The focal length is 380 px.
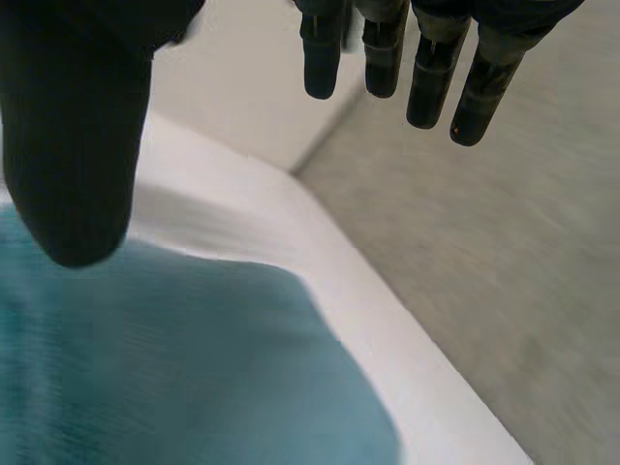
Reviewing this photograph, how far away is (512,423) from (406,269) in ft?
0.929

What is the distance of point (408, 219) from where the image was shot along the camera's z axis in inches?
28.32

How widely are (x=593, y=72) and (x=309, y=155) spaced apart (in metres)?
0.542

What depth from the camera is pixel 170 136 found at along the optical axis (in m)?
0.618

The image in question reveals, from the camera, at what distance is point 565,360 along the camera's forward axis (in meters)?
0.528

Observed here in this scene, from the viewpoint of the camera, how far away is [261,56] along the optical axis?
677 millimetres

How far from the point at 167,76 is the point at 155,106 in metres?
0.054

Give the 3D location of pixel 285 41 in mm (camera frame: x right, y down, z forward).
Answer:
(-38, -337, 681)

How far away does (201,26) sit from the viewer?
593 mm

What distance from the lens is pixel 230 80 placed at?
2.223ft

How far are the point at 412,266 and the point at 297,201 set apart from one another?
0.261 meters

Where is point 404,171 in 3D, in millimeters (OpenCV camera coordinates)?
(190, -112, 743)

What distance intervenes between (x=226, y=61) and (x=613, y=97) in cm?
60.1

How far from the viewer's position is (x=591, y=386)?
0.505m

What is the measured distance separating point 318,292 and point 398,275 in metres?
0.211

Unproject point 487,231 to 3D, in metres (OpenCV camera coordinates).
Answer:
(0.298, 0.003, 0.625)

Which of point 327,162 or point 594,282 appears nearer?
point 594,282

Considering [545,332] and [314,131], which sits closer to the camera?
[545,332]

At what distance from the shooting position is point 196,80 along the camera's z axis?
64.4cm

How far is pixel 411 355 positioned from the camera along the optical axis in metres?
0.571
